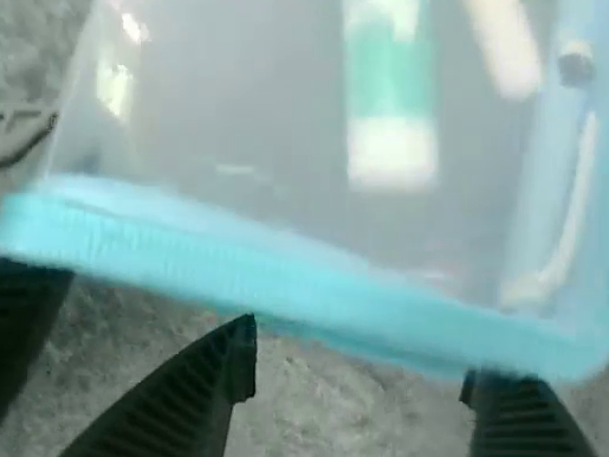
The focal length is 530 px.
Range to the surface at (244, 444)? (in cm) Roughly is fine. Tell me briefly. The surface at (244, 444) is at a depth of 23 centimeters.
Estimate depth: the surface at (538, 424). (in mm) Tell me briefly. The estimated depth of the surface at (538, 424) from the camera is 89 millimeters.
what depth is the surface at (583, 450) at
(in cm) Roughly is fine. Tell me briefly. From the lens, the surface at (583, 450) is about 8 centimeters away.
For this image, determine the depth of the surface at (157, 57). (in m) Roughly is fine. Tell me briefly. From where the picture was taken, the surface at (157, 57) is about 0.17 meters away.
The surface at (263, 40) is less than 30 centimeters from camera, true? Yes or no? yes
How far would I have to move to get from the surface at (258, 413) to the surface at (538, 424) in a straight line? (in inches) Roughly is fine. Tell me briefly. Measured in 3D, the distance from the surface at (258, 413) to the surface at (538, 424) is 6 inches.
